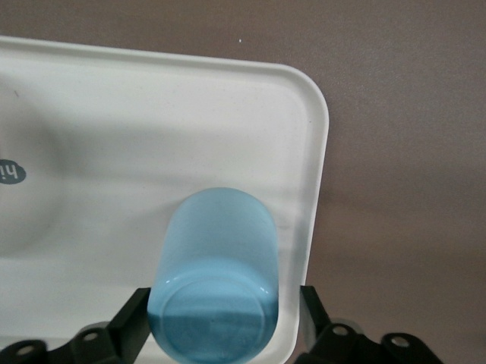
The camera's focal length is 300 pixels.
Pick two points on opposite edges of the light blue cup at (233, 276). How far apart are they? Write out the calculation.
Real size ≈ 5.5 cm
Endpoints: (156, 276), (277, 276)
Apparent size = 277 − 156 = 121 px
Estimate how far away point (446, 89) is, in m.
0.184
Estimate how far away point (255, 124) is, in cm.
18.2
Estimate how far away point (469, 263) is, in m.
0.214
